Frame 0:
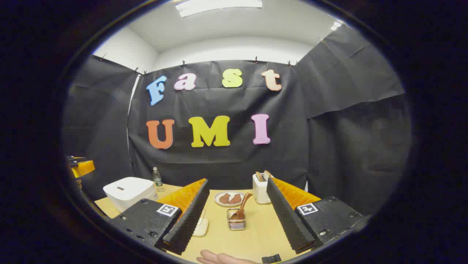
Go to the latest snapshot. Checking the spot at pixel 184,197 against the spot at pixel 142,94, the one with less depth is the spot at pixel 184,197.
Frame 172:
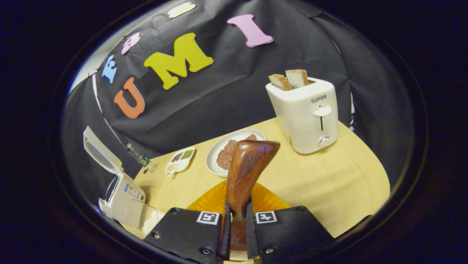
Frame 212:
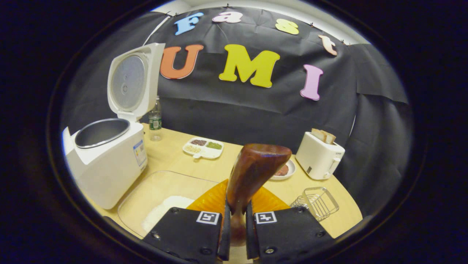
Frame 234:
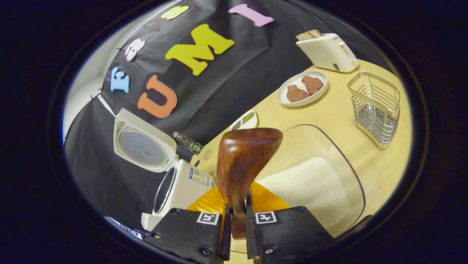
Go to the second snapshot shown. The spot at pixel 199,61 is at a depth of 49.5 cm.
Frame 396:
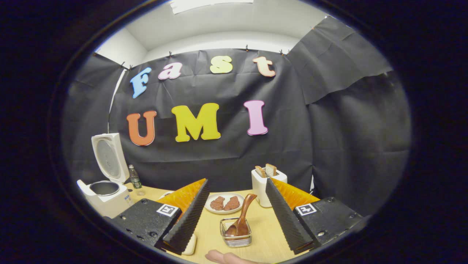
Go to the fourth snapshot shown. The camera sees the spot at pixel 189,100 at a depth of 69.3 cm.
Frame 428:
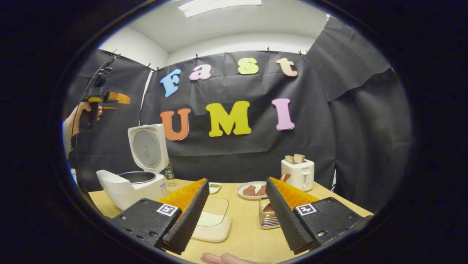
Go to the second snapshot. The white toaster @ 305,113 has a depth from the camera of 18.0 cm.
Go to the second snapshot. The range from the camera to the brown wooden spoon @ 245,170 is 7.8 cm.
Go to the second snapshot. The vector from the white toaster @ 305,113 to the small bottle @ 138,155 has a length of 72.0 cm.
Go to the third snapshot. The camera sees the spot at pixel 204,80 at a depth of 64.7 cm.
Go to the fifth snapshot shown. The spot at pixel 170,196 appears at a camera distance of 9.0 cm.
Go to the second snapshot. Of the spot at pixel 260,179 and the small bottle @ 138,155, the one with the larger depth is the small bottle @ 138,155.
